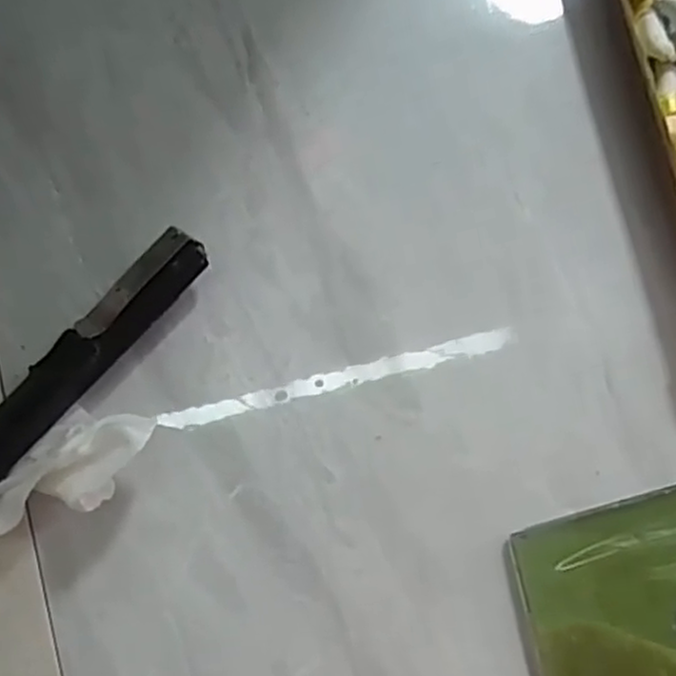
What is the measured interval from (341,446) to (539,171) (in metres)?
0.08

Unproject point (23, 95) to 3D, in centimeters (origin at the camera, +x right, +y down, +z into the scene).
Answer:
(-8.5, -6.5, 19.2)

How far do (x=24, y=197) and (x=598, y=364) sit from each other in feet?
0.49

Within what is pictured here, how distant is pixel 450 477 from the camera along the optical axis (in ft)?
0.58

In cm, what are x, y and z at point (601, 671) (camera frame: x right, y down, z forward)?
(5.8, 7.5, 16.5)

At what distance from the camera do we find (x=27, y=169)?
18.7 centimetres

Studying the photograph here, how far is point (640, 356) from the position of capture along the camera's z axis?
0.18m

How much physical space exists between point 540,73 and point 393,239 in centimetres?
5.6

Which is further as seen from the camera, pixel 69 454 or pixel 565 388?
pixel 565 388

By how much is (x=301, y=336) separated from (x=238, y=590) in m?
0.07

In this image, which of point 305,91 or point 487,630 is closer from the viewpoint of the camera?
point 487,630

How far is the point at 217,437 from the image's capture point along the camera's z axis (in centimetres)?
17.6

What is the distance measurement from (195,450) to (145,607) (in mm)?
40

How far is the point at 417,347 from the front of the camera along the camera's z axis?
18.2 cm

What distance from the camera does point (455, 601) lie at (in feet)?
0.56

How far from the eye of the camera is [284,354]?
7.14 inches

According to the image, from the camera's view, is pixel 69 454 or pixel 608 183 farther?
pixel 608 183

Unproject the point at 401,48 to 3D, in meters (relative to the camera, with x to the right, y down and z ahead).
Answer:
(0.015, -0.074, 0.198)

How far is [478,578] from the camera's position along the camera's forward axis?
0.567 ft

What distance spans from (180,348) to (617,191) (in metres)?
0.11

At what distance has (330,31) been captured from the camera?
0.20 meters
